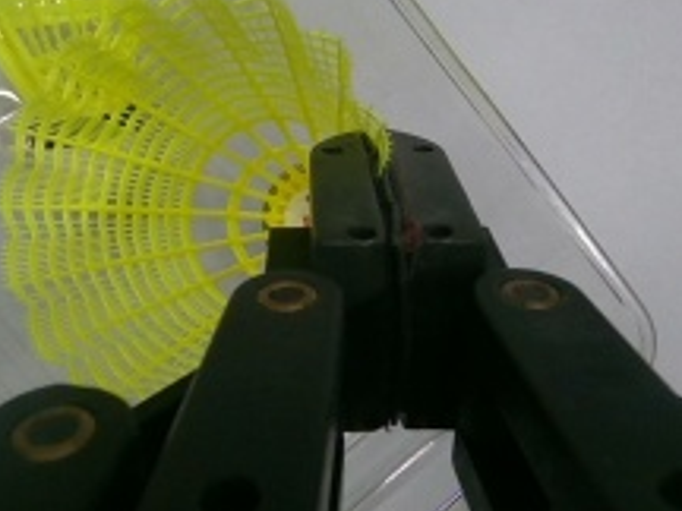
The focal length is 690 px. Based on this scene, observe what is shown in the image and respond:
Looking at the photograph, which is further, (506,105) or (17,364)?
(506,105)

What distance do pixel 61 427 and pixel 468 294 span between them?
0.158ft

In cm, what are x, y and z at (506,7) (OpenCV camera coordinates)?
(4.9, -7.4, 20.1)

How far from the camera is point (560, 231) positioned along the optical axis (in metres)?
0.206

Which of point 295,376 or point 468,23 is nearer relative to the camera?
point 295,376

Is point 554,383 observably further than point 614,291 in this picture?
No

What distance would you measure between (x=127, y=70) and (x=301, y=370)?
0.107 meters

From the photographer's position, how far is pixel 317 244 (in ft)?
0.289

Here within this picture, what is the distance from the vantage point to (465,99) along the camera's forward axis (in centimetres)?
19.9

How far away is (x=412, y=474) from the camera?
0.654ft

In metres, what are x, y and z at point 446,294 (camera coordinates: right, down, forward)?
(0.013, 0.005, 0.088)

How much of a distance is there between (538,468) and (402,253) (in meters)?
0.033

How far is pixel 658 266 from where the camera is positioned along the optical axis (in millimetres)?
213

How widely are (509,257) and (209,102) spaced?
0.328 ft

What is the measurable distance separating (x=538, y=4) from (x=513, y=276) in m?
0.147

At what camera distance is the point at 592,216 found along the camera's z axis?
208mm

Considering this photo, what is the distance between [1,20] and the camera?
139 millimetres

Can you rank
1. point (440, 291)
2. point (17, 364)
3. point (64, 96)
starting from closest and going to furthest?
1. point (440, 291)
2. point (64, 96)
3. point (17, 364)

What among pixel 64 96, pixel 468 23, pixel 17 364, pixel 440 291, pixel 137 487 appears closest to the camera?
pixel 137 487

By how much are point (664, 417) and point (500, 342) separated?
1.8cm

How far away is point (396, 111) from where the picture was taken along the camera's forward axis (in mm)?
196

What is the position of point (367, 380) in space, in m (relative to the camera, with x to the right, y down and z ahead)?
(0.003, 0.016, 0.090)

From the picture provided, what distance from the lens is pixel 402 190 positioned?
10.0cm
